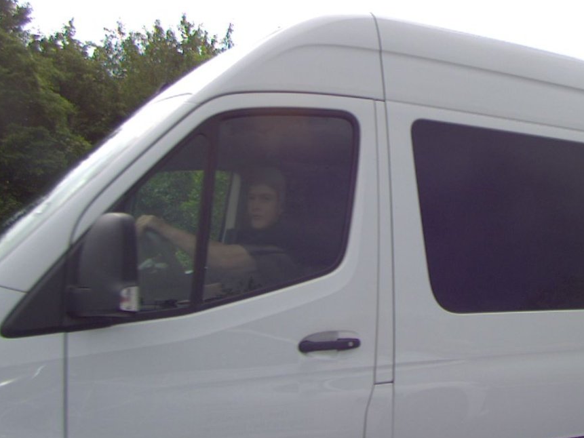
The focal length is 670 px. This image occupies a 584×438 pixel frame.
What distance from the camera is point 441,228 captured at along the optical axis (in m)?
2.83

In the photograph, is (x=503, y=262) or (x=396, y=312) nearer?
(x=396, y=312)

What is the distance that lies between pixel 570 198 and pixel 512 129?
1.39 ft

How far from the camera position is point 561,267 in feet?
9.65

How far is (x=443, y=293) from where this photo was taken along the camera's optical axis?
247 centimetres

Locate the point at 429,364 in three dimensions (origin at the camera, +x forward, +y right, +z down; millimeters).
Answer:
(2601, 554, 561)

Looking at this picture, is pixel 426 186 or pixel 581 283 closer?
pixel 426 186

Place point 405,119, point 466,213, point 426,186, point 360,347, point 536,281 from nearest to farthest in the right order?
point 360,347, point 426,186, point 536,281, point 466,213, point 405,119

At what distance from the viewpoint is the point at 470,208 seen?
9.33 feet

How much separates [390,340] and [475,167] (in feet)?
2.67

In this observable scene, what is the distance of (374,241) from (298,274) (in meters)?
0.33

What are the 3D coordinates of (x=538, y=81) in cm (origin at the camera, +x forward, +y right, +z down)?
(308, 117, -63)

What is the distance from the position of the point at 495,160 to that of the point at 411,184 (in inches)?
17.8

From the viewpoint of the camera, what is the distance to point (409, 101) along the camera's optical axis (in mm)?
3618

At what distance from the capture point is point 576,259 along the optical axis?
9.70 feet

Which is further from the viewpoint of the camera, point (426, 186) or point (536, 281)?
point (536, 281)

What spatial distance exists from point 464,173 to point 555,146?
58cm

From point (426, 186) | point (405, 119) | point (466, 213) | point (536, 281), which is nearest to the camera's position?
point (426, 186)

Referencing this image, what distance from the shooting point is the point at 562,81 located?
312cm

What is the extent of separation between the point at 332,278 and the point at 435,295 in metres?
0.40

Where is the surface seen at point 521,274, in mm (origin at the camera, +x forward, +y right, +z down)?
(2807, 1005, 230)

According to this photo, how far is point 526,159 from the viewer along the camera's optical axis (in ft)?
9.83

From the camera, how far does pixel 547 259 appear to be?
2956 millimetres
